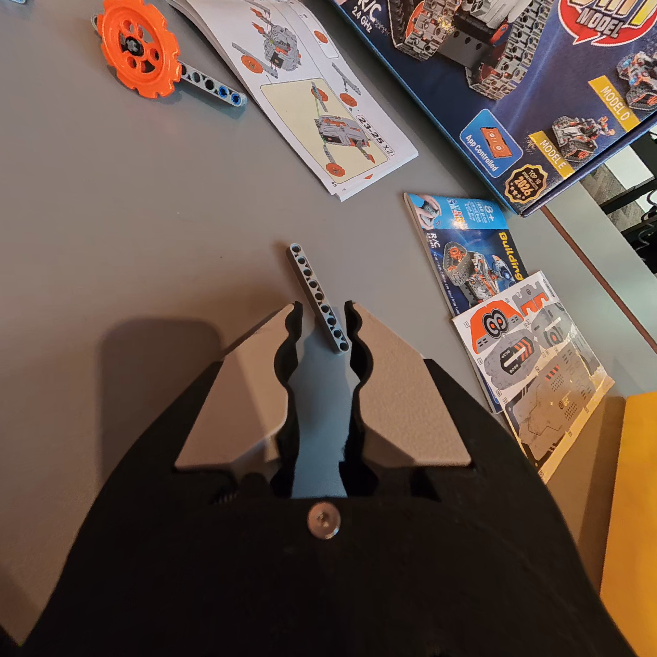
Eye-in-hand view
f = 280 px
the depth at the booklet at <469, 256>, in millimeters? 242 millimeters
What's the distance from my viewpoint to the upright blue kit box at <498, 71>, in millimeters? 224 millimeters
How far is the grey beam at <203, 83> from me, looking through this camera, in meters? 0.170 meters
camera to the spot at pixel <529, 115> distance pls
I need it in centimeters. 22.7 centimeters
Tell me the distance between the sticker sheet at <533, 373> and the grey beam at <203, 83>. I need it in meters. 0.314 meters
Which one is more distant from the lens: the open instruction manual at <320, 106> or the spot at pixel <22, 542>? the open instruction manual at <320, 106>
